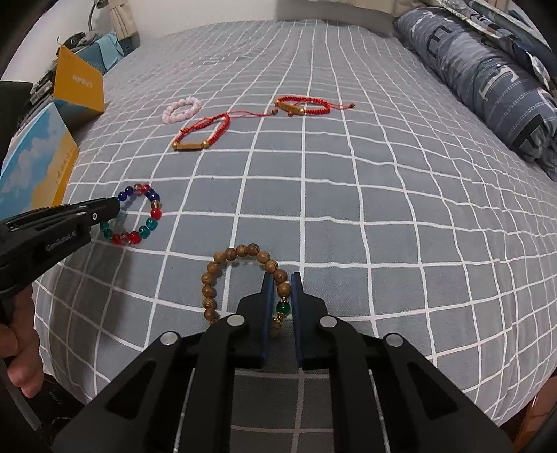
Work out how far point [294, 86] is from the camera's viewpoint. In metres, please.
Around 0.300 metres.

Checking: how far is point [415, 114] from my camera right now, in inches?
Around 10.7 inches.

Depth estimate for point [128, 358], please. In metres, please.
Around 0.096 metres.

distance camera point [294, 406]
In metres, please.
Around 0.090 metres.

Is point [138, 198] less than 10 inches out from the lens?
Yes.

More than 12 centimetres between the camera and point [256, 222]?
Yes.

